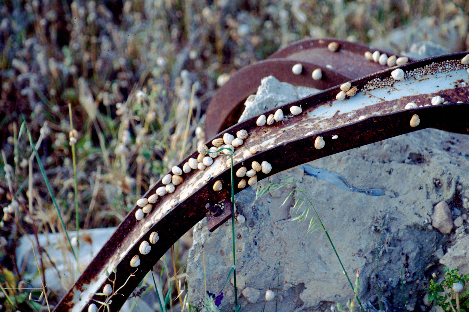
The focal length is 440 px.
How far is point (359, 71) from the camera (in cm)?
74.9
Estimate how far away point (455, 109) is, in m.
0.568
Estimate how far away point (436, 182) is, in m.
0.692
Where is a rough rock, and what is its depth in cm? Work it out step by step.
Pixel: (442, 217)
Opposite edges: (440, 202), (445, 233)
Size in pixels = sqrt((445 - 440)**2 + (233 - 202)**2) = 31 px
Physical size ~ 5.0 cm
Distance from the camera = focal length * physical size / size in pixels = 440 * 5.0 / 31 = 71.0 cm
